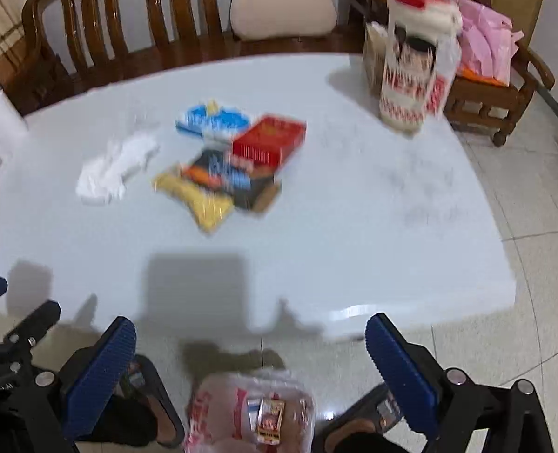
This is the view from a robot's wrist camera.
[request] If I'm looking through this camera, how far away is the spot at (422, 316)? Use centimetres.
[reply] The camera sees the spot at (422, 316) at a depth of 24.1 cm.
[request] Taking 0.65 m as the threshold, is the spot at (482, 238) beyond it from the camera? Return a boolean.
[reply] false
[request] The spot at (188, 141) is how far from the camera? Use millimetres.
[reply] The z-distance from the camera to the spot at (188, 141) is 364 mm.
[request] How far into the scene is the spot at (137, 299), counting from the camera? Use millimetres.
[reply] In this image, the depth of the spot at (137, 299) is roughly 258 mm.
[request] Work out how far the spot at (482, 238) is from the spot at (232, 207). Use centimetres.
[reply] The spot at (482, 238) and the spot at (232, 207) are 28.8 cm apart.
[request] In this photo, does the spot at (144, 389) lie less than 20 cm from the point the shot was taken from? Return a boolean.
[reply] false
